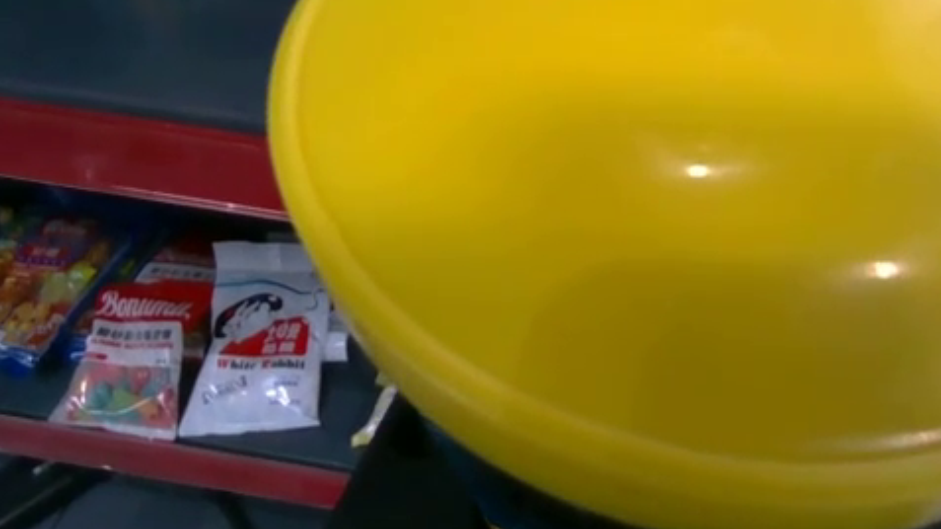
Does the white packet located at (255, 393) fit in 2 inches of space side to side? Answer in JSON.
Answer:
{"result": false}
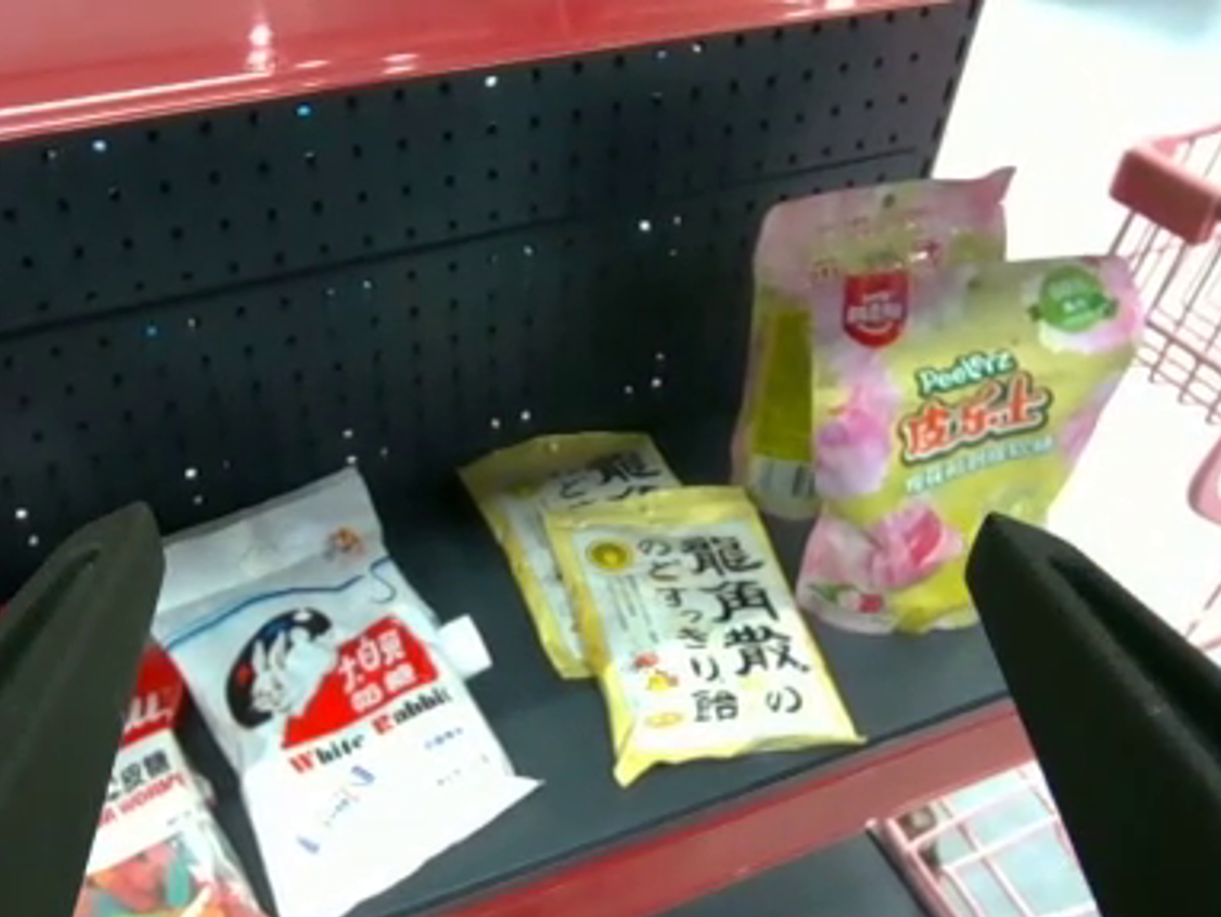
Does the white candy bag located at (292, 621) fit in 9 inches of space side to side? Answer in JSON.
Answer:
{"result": true}
